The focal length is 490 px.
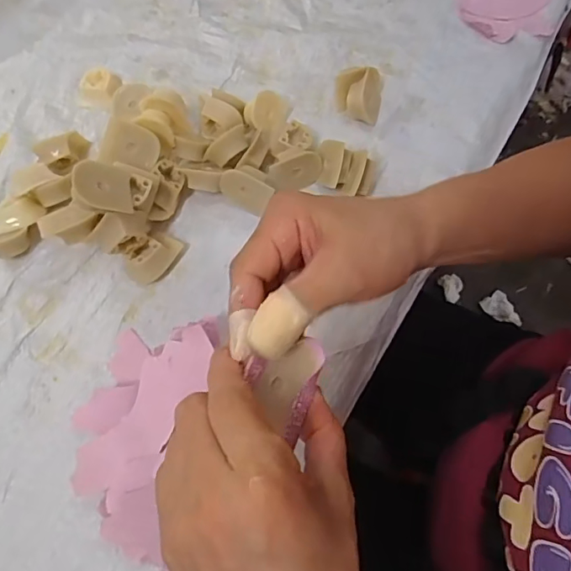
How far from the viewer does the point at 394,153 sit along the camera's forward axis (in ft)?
1.544

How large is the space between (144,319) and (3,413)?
125 millimetres

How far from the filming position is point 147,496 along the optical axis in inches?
13.06

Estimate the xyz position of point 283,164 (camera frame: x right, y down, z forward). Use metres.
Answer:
(-0.002, -0.110, 0.429)

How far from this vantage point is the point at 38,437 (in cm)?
38.5

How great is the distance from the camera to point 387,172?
459 mm

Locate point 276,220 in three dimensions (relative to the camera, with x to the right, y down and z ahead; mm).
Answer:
(-5, -34, 246)

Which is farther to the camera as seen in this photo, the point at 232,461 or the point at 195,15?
the point at 195,15

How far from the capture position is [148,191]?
0.404 meters

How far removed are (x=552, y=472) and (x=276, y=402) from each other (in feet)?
0.435

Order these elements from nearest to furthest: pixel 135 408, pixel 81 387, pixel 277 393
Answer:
pixel 277 393 < pixel 135 408 < pixel 81 387

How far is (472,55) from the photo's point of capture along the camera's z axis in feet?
1.691

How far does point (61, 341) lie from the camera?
413mm

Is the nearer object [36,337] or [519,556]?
[519,556]

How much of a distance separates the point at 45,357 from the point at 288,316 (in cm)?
26.7

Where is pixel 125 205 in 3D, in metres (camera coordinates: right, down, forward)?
(-0.129, -0.065, 0.384)

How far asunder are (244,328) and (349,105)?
32.9 centimetres

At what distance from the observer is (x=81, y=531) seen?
36.1cm

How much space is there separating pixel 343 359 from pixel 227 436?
20.5 centimetres

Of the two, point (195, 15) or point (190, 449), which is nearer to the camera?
point (190, 449)

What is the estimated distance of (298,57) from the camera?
0.514m

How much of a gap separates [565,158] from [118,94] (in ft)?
1.324

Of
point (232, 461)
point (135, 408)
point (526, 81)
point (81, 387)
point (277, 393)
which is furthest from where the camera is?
point (526, 81)
